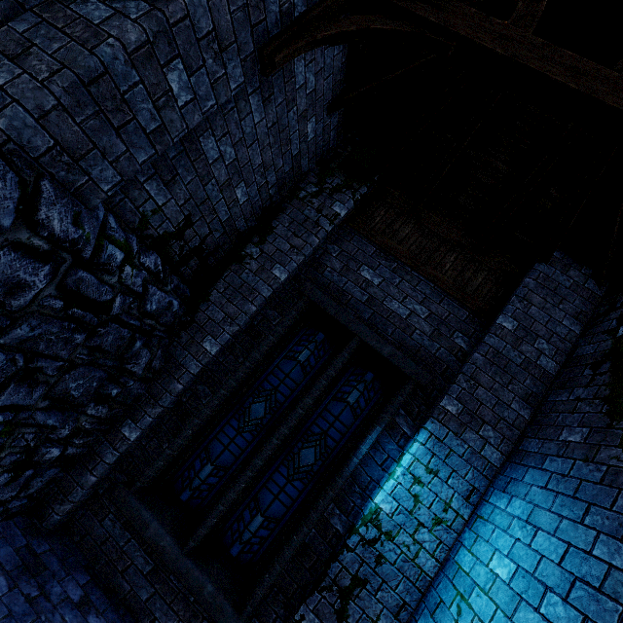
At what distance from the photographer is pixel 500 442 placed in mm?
3984

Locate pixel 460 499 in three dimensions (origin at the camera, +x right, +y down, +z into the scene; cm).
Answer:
(182, 229, 379)

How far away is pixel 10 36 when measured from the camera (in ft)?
6.83

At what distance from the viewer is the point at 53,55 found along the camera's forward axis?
201 cm

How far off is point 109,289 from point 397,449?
397 centimetres

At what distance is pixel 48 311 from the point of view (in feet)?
8.38

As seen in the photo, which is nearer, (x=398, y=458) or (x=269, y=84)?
(x=269, y=84)

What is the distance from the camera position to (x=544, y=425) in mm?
3889

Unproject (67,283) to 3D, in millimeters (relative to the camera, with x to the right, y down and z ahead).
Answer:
(-2018, -230, 2578)

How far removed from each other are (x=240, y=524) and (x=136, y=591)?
1.35 m

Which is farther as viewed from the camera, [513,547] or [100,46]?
[513,547]

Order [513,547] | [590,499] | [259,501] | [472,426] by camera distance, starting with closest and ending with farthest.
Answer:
1. [590,499]
2. [513,547]
3. [472,426]
4. [259,501]

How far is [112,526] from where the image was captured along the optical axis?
4023mm

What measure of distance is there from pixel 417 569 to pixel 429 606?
359mm

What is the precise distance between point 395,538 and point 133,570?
128 inches

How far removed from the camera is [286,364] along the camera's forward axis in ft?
16.4

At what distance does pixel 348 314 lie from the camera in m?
4.72

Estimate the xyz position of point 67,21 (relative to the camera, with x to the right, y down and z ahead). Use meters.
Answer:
(-1.66, -1.97, 2.12)

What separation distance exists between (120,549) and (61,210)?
13.6ft

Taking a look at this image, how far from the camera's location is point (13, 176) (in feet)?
6.43

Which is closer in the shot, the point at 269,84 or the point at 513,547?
the point at 513,547

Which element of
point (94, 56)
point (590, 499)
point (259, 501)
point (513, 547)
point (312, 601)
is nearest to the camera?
point (94, 56)

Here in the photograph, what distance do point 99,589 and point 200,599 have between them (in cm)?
121
